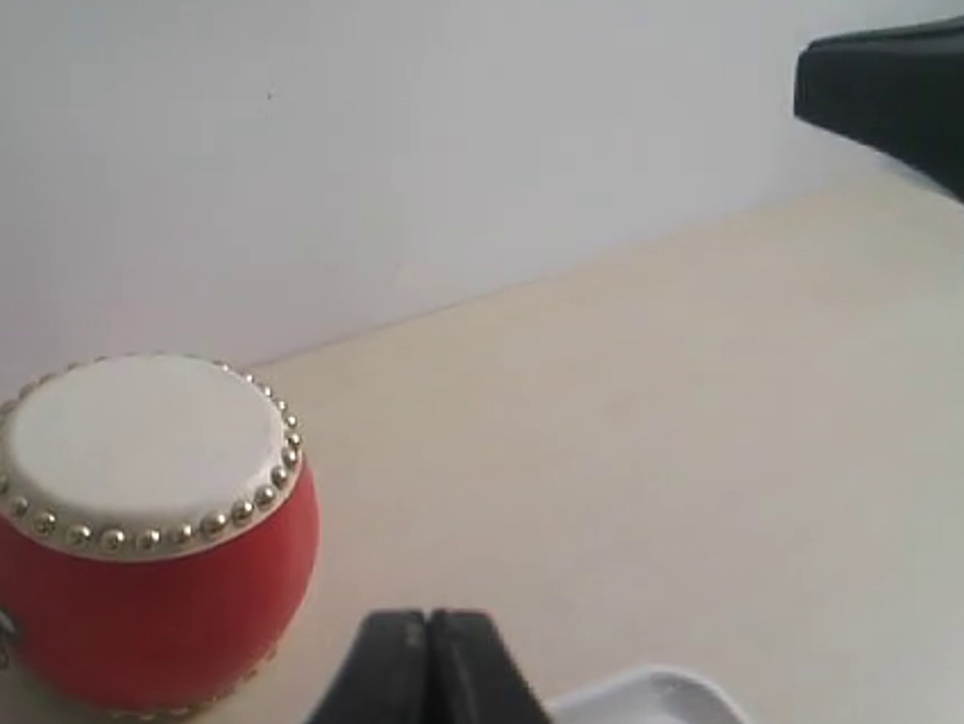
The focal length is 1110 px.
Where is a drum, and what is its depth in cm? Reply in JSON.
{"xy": [141, 529], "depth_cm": 40.5}
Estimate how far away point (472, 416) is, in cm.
65.7
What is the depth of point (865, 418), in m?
0.70
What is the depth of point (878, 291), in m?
0.84
